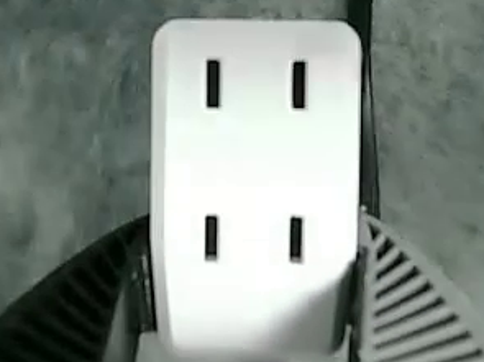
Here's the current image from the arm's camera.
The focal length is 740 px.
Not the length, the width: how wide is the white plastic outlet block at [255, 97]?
3.3 cm
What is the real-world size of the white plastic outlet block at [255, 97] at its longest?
5.4 cm
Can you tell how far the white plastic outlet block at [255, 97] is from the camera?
11.7 cm
